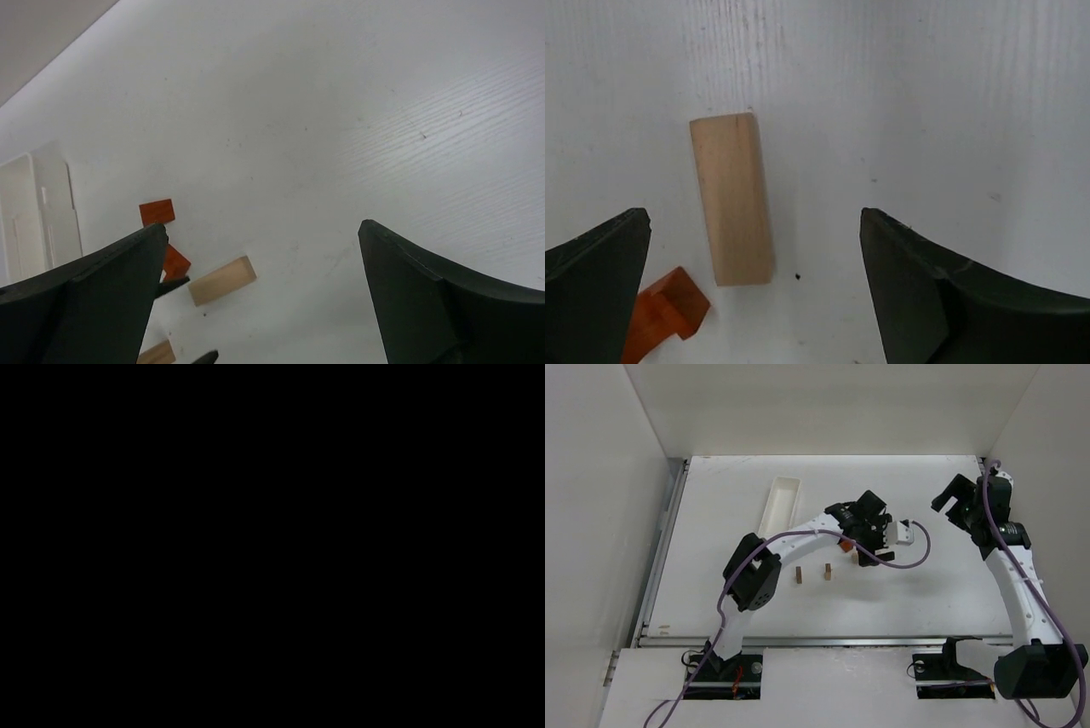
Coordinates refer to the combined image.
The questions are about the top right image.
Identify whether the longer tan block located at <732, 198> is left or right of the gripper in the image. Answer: left
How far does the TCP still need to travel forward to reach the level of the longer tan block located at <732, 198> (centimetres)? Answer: approx. 4.4 centimetres
